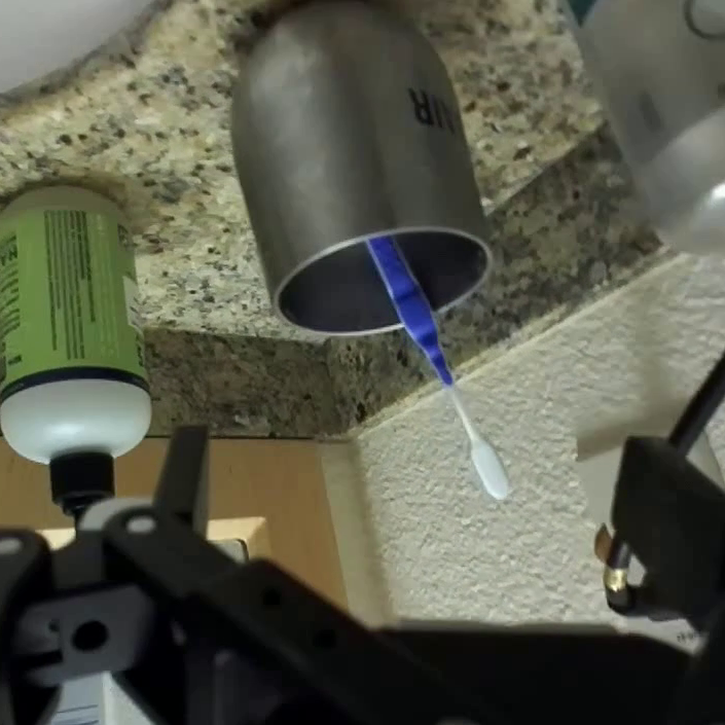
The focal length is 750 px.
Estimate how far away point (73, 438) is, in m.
0.326
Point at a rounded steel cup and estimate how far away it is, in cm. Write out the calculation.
Location: (353, 149)
Edge pixels: (243, 192), (465, 136)
Apparent size = √((465 − 243)² + (192 − 136)²) = 229 px
True size ≈ 8.4 cm
Depth = focal length × true size / apparent size = 750 × 8.4 / 229 = 27.5 cm
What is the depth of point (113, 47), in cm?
29.5
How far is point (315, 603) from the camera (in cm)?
9.1
